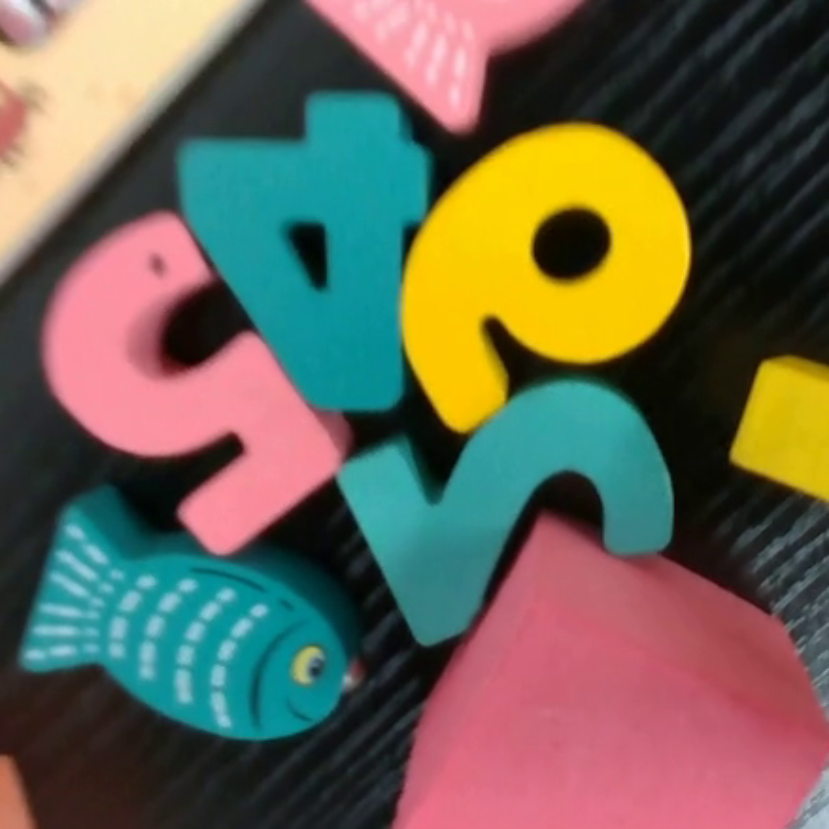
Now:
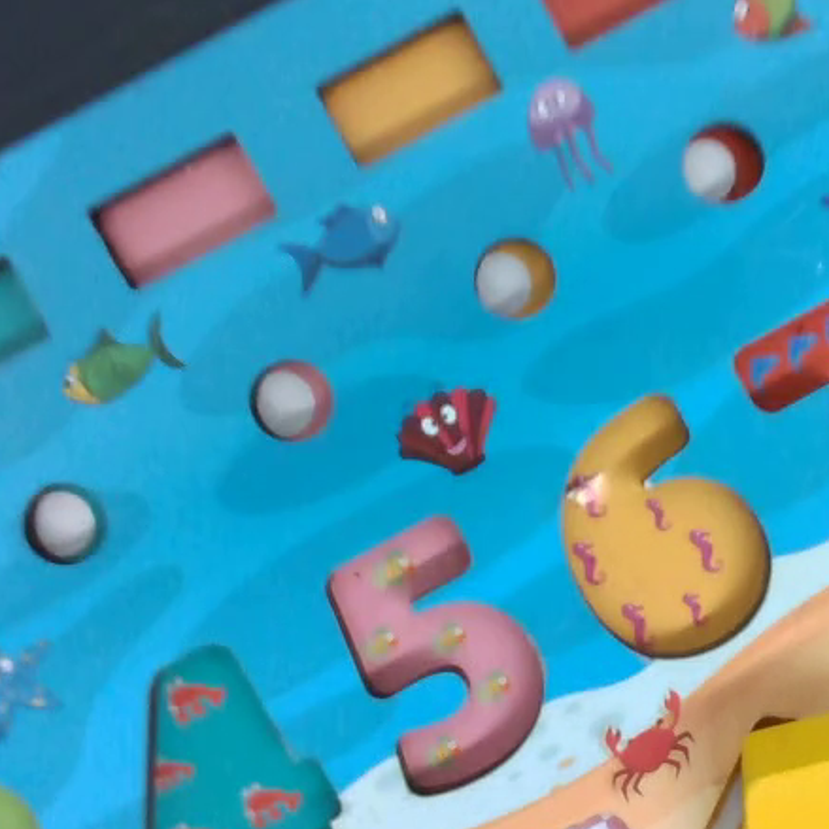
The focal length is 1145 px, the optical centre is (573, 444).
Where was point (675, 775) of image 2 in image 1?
out of view
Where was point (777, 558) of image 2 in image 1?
out of view
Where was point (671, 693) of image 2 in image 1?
out of view
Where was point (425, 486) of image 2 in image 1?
out of view
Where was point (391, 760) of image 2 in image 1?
out of view
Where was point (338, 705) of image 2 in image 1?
out of view
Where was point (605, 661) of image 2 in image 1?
out of view
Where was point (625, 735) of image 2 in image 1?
out of view
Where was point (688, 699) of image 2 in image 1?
out of view
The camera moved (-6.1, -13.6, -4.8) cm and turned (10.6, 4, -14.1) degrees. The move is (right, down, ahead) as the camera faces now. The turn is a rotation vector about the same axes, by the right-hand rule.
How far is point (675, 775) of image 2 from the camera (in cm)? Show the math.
Match in image 1: out of view, so can't triangulate
Depth by eye ≈ 18.1 cm
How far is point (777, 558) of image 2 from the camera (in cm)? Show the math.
Match in image 1: out of view, so can't triangulate
Depth by eye ≈ 18.2 cm
